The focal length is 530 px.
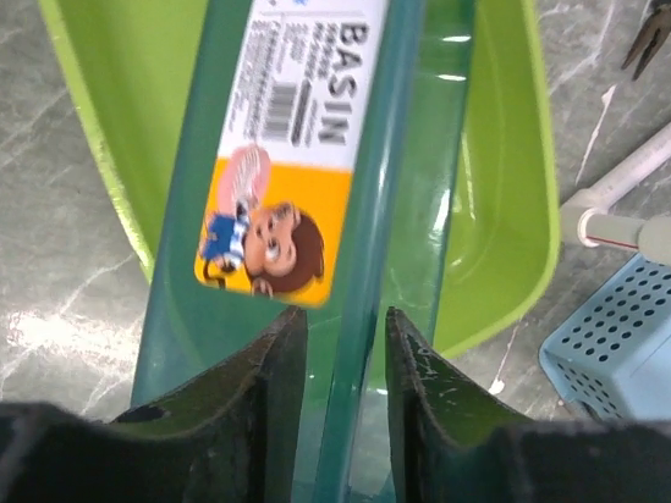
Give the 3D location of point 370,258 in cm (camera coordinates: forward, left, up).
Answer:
(15.4, -1.1, -0.2)

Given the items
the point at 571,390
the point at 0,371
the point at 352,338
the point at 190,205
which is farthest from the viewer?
the point at 571,390

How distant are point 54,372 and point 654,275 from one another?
0.514m

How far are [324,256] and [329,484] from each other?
64 millimetres

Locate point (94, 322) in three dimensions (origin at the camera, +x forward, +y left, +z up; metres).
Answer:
(0.386, 0.171, -0.051)

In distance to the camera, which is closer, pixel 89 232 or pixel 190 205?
pixel 190 205

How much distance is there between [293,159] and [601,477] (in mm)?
143

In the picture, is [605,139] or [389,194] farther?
[605,139]

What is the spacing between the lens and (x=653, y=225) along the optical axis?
353mm

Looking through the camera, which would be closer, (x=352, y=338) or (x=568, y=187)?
(x=352, y=338)

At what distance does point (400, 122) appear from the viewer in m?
0.158

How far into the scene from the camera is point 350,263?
154 mm

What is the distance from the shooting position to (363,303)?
15.3 cm

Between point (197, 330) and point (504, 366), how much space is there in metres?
0.382

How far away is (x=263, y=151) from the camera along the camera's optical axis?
0.551 ft

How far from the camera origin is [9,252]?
1.198 feet

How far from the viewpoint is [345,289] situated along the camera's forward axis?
0.154 m

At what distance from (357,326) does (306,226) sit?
3.4 cm

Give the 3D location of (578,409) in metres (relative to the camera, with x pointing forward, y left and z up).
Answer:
(0.501, -0.239, -0.155)

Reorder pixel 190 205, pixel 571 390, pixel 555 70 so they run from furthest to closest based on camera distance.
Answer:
pixel 571 390 > pixel 555 70 > pixel 190 205

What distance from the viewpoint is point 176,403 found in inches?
3.21

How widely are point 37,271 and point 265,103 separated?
0.913 feet

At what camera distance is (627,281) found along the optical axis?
0.489 m
